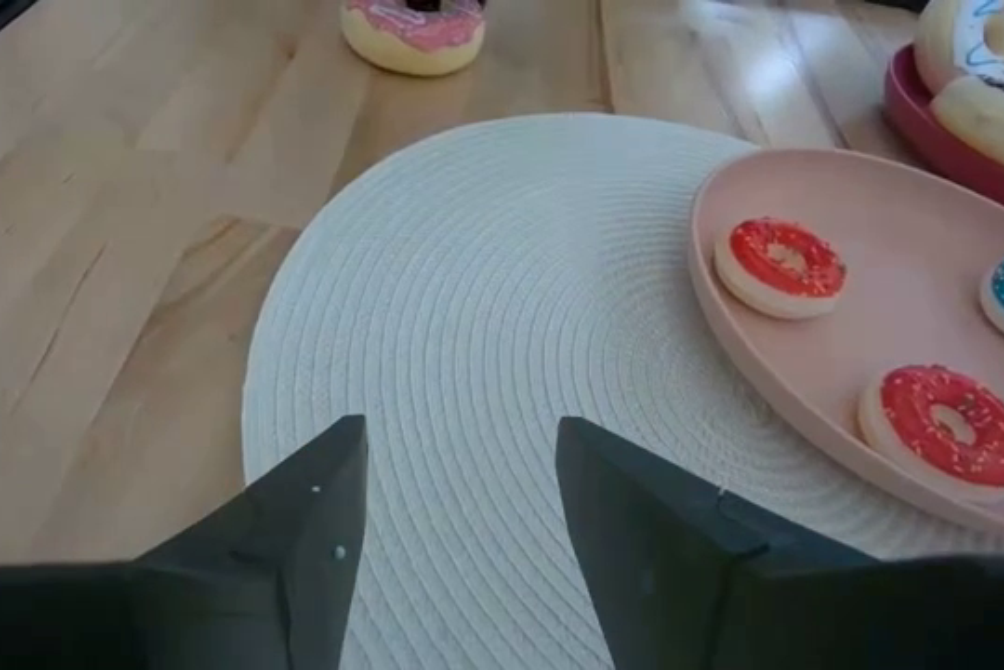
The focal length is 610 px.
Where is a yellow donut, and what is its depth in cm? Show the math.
Pixel: (415, 43)
Endpoints: (346, 38), (482, 38)
Size in the image = 482 - 346 = 136 px
Actual size ≈ 7.6 cm
Depth = focal length × actual size / size in the image = 610 × 7.6 / 136 = 34.1 cm
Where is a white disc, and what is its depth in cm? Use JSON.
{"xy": [482, 309], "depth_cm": 23.2}
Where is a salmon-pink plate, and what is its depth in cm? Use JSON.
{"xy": [915, 231], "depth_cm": 28.5}
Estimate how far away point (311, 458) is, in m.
0.085
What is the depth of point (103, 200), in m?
0.244
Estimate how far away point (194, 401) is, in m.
0.194
